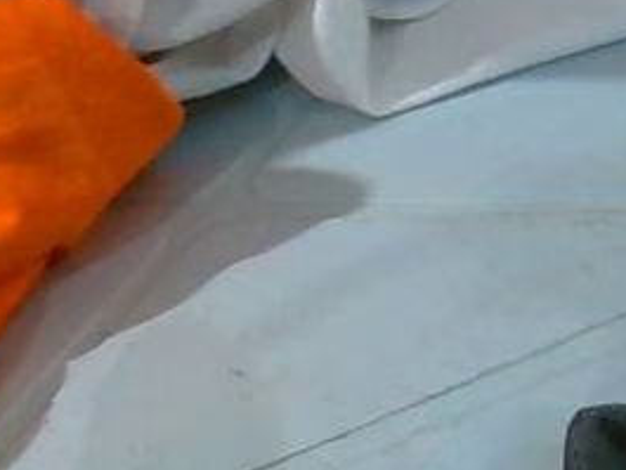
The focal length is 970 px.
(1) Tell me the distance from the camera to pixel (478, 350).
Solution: 146 millimeters.
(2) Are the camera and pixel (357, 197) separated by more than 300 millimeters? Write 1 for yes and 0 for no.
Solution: 0
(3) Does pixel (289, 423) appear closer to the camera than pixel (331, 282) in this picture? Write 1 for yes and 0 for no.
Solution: 1
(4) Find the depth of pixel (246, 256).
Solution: 178 millimeters.
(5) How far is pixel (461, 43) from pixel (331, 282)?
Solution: 67 millimeters.
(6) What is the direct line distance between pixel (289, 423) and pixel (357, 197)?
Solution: 57 millimeters.
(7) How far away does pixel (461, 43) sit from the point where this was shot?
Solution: 207 millimeters.
